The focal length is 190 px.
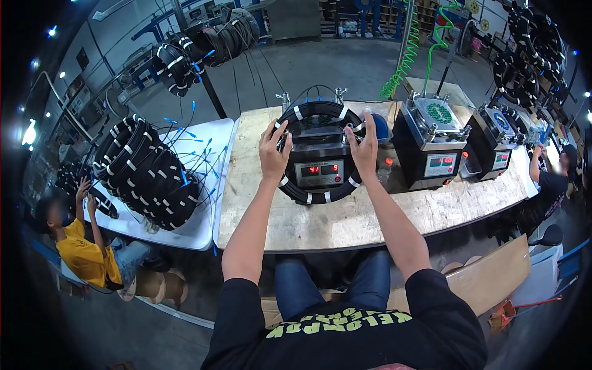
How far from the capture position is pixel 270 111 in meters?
0.991

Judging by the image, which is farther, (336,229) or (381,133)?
(381,133)

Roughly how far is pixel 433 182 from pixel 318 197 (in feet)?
1.630

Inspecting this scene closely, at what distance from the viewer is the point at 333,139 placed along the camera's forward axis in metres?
0.584

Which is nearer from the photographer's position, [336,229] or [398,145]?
[336,229]

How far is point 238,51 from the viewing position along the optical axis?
825mm

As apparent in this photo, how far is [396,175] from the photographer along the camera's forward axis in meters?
0.732

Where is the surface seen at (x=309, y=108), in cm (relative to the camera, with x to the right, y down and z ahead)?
(0.1, -17.0, 48.4)

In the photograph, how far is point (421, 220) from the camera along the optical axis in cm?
62.1

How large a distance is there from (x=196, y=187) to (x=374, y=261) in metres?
0.825

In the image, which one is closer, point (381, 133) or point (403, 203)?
point (403, 203)

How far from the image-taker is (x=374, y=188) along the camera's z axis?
1.497ft

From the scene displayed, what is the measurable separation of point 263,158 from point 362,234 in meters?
0.424

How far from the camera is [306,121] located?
535 mm

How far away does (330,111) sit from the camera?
1.598ft

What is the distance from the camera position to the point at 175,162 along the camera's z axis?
623 millimetres

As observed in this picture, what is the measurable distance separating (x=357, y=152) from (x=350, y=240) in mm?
317

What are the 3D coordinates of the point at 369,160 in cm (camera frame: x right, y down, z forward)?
(16.0, -3.2, 48.3)

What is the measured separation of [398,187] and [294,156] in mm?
439

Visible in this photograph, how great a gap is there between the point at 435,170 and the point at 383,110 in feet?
1.133

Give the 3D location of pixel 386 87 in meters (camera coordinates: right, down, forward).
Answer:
(0.425, -0.461, 0.897)
